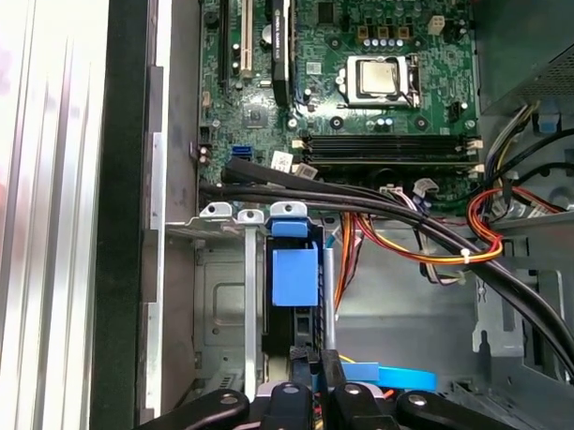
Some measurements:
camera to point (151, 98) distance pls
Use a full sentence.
The z-distance from the camera to point (151, 98) is 16.9cm.
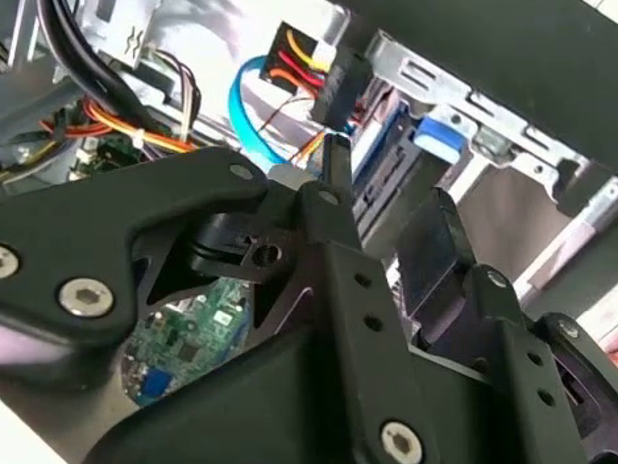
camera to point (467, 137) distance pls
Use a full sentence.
The z-distance from the camera to point (467, 137) is 17.8cm.
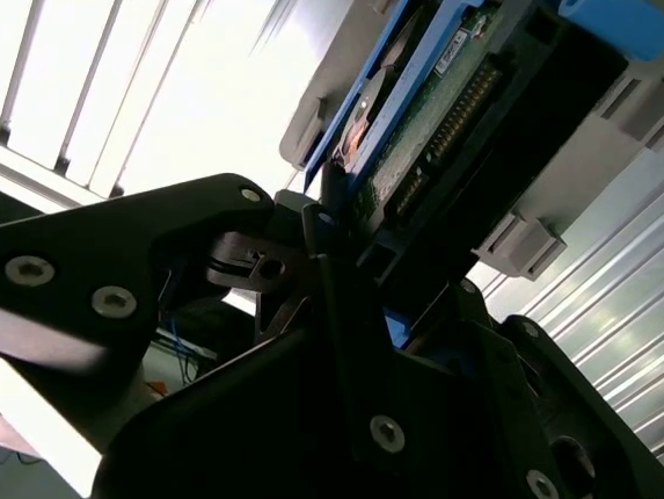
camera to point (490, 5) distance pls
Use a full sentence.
The z-distance from the camera to point (490, 5) is 11.2cm.
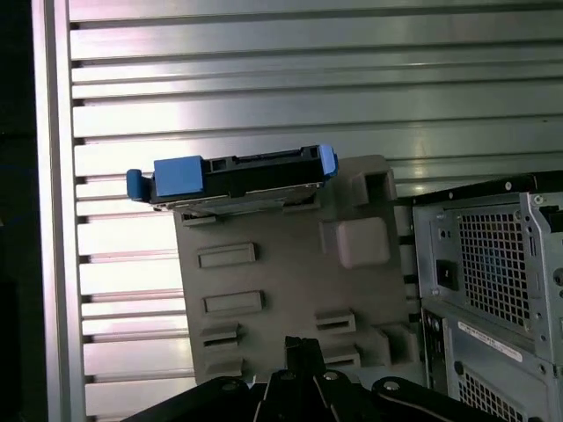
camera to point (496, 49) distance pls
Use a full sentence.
The z-distance from the camera to point (496, 49) is 36.4cm.
